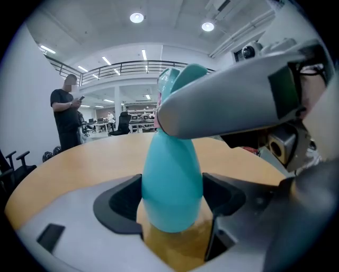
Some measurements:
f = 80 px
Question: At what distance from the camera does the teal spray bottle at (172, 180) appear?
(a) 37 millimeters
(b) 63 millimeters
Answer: (b) 63 millimeters

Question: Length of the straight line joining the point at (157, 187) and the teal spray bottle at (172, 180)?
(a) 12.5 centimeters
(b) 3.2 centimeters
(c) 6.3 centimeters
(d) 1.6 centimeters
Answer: (d) 1.6 centimeters

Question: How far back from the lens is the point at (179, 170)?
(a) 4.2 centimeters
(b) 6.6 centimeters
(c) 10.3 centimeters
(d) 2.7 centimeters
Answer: (b) 6.6 centimeters

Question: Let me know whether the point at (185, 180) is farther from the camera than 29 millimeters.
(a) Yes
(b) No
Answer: (a) Yes

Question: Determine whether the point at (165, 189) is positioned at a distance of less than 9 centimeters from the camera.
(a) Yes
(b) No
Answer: (a) Yes

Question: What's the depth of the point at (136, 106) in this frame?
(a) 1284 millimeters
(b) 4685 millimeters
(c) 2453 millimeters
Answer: (b) 4685 millimeters

